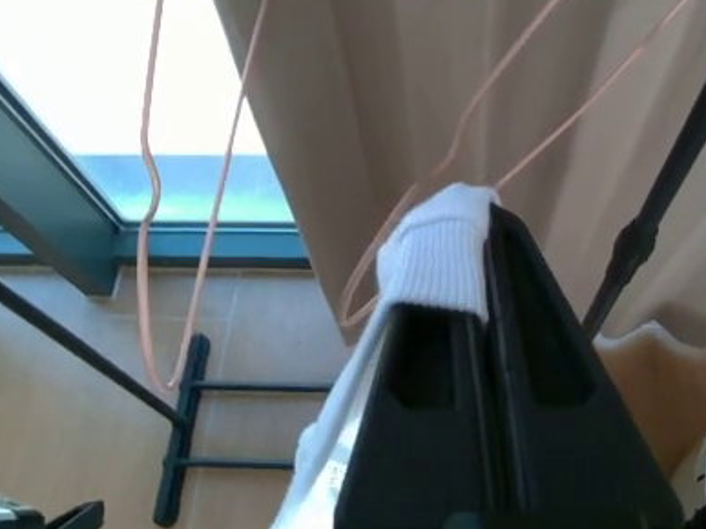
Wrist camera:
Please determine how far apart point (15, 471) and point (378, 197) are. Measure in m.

1.048

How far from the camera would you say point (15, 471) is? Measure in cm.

138.9

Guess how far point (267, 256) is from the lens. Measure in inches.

57.7

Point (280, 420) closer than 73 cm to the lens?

no

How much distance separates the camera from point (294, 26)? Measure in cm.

65.0

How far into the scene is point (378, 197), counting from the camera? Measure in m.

0.940

